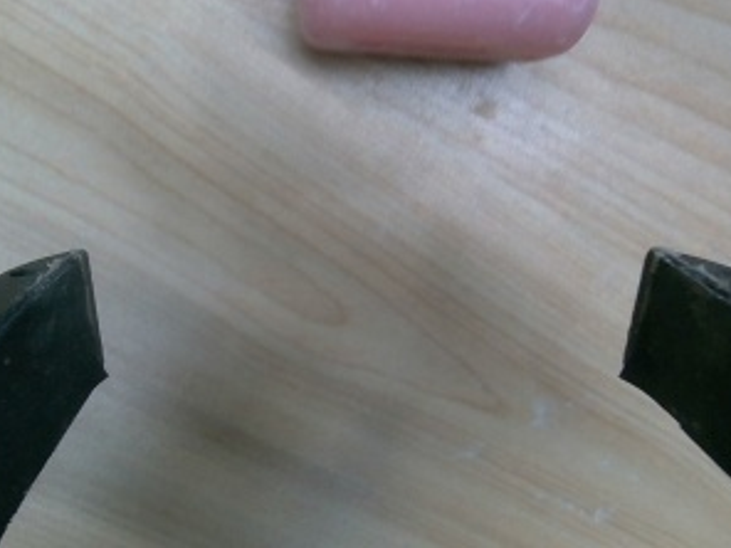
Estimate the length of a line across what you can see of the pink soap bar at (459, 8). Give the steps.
Actual size ≈ 5.2 cm
Edge pixels: (297, 8), (596, 8)
Size in pixels = 596 − 297 = 299 px
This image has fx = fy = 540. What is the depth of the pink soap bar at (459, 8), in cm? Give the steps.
Distance from the camera = focal length × actual size / size in pixels = 540 × 5.2 / 299 = 9.4 cm
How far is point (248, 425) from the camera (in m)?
0.130
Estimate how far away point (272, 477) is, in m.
0.133
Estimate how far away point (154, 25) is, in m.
0.110
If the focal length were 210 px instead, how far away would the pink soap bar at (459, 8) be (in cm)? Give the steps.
Distance from the camera = focal length × actual size / size in pixels = 210 × 5.2 / 299 = 3.7 cm
